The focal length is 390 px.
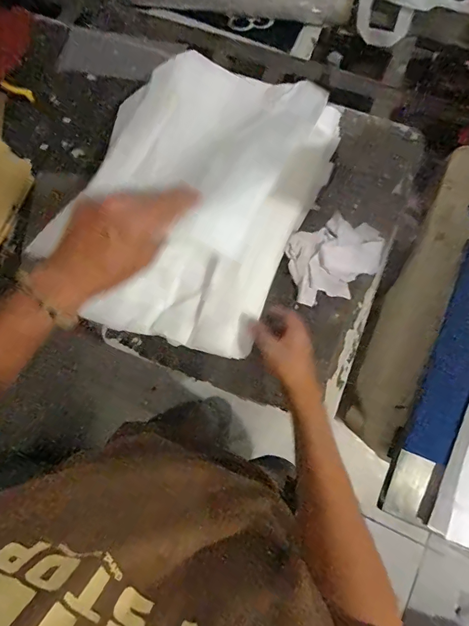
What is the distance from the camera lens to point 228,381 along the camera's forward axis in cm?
62.5

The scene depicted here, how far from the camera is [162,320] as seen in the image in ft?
1.918

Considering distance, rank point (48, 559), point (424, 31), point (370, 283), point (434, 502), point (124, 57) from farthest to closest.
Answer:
point (124, 57) → point (424, 31) → point (370, 283) → point (434, 502) → point (48, 559)

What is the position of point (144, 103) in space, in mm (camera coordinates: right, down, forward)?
(-143, -334, 618)

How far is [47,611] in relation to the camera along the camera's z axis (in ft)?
0.693

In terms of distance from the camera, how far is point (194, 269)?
59.6 cm

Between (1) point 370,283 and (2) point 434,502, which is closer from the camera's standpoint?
(2) point 434,502

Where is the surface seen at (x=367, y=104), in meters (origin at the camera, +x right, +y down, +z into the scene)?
(0.250, -0.392, 0.728)

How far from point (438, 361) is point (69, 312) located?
17.99 inches

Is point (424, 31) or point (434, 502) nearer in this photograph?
point (434, 502)

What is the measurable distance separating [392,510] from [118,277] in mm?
434

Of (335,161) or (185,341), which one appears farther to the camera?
(335,161)

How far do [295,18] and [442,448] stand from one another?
2.555 feet

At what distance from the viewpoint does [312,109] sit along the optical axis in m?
0.560

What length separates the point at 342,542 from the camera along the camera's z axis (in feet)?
1.241

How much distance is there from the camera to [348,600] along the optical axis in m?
0.345

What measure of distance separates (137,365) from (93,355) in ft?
0.235

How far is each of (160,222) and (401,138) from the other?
52.2cm

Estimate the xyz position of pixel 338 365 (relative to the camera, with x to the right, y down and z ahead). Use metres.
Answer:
(0.166, 0.083, 0.616)

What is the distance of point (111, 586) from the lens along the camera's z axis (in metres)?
0.246

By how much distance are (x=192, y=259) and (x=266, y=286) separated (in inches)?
4.77

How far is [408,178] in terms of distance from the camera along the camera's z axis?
0.668 meters

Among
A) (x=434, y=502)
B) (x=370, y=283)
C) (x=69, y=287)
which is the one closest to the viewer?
(x=69, y=287)
